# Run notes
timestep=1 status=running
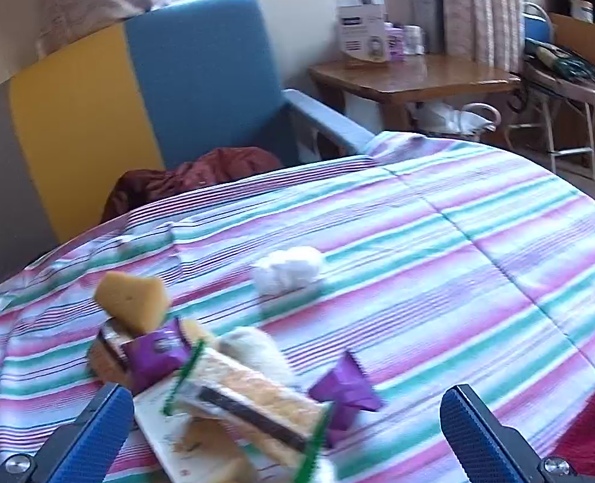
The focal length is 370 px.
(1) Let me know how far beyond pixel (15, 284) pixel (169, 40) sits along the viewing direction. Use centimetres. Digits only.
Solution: 32.8
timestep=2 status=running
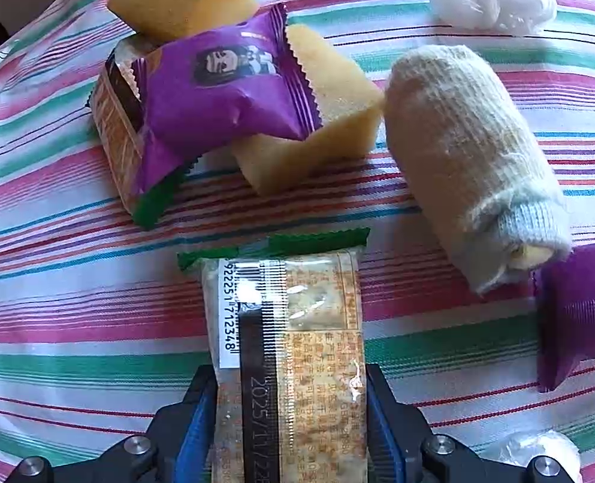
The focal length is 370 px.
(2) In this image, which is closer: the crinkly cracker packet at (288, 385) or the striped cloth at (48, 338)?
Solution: crinkly cracker packet
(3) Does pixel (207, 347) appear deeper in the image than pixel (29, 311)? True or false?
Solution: false
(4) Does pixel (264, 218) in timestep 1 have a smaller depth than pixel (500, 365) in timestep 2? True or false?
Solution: false
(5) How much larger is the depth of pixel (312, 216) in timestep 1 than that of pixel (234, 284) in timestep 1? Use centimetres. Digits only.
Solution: 8.1
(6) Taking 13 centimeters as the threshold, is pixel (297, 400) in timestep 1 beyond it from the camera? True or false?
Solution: true
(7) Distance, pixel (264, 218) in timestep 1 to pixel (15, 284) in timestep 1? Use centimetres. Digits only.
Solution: 46.8
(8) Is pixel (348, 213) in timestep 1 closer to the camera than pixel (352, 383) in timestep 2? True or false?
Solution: false
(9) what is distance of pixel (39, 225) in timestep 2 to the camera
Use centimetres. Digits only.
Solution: 17.5
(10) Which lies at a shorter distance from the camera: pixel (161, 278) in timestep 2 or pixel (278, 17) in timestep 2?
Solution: pixel (278, 17) in timestep 2
